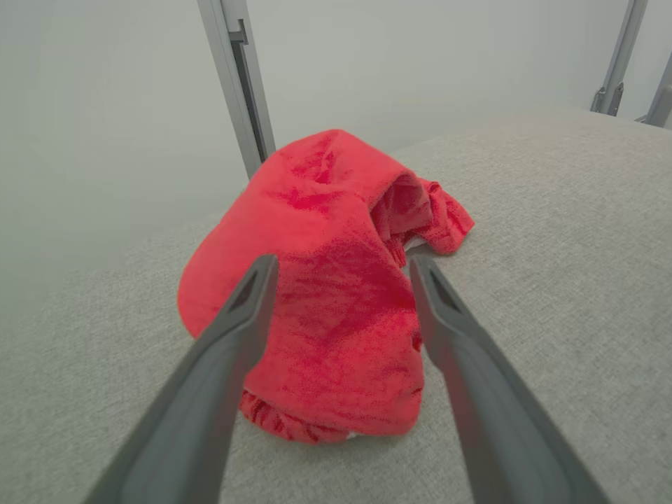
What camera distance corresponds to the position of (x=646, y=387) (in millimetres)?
153

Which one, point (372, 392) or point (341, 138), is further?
point (341, 138)

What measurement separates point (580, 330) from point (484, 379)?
157mm

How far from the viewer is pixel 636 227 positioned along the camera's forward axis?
0.236m

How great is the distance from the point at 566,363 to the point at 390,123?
24.14 inches

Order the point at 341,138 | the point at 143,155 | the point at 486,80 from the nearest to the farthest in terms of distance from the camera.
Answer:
1. the point at 341,138
2. the point at 143,155
3. the point at 486,80

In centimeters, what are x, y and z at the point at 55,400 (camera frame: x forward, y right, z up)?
(18.8, -15.0, -8.0)

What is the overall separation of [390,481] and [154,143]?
547mm

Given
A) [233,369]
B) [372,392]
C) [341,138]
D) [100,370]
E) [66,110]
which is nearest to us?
[233,369]

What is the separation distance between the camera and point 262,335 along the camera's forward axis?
0.088 metres

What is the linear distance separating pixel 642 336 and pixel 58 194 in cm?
66.4

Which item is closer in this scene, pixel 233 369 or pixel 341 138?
pixel 233 369

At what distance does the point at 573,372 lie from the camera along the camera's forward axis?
16.3cm

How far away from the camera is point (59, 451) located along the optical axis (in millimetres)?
165

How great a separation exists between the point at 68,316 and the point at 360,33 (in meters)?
0.576

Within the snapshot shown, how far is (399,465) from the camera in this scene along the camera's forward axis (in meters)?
0.143

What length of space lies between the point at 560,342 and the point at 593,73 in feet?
3.469

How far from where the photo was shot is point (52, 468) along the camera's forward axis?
159 mm

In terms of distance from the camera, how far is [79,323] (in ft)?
0.769

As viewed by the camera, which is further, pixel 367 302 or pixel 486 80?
pixel 486 80

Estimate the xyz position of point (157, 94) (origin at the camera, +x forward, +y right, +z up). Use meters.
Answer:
(0.489, -0.253, 0.225)

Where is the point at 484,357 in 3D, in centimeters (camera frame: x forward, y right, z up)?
(6.7, 2.9, -2.1)

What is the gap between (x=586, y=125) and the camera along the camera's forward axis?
15.12 inches
